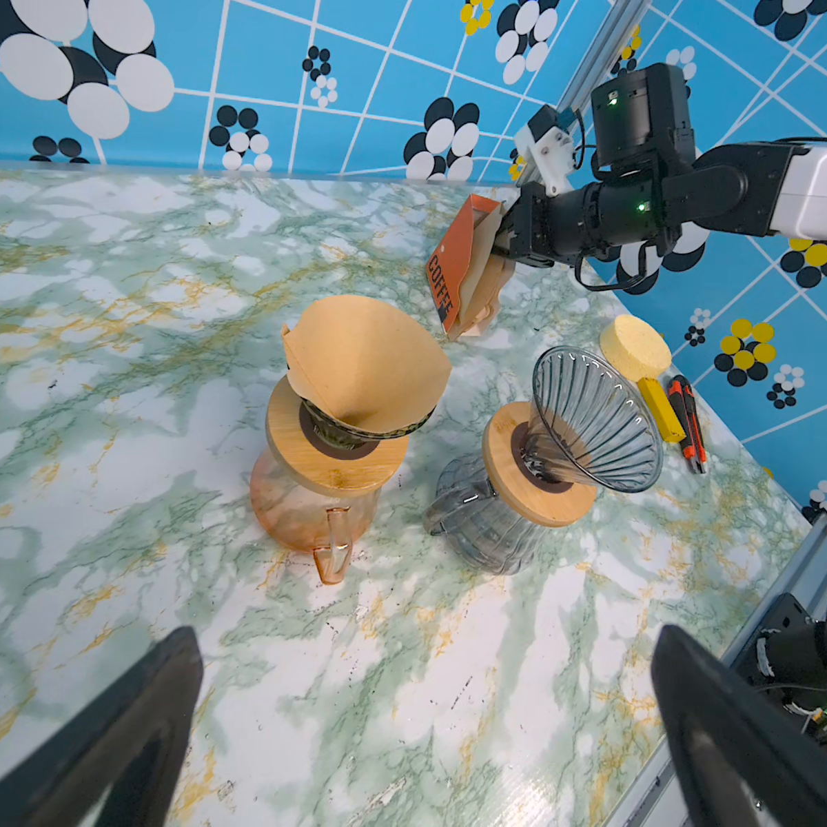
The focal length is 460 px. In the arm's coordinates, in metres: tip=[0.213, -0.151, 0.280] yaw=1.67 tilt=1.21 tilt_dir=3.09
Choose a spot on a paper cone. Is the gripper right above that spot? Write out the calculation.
Paper cone: at (370, 366)
Where the gripper would land: (250, 762)
Error right in the image ≈ 0.018 m
Error up in the image ≈ 0.195 m
Image right, in the arm's axes = (cos(yaw), sin(yaw)) = (cos(1.67), sin(1.67)) = (-0.099, 0.995)
Image up, in the arm's axes = (-sin(yaw), cos(yaw)) = (-0.995, -0.099)
Move = error right · image right + error up · image up = 0.018 · (-0.099, 0.995) + 0.195 · (-0.995, -0.099) = (-0.196, -0.001) m
New position = tip + move = (0.213, -0.151) + (-0.196, -0.001) = (0.017, -0.152) m
Length of the move = √((-0.196)² + (-0.001)²) = 0.196 m
Lined up (within 0.02 m)? 0.196 ≥ 0.02, so no
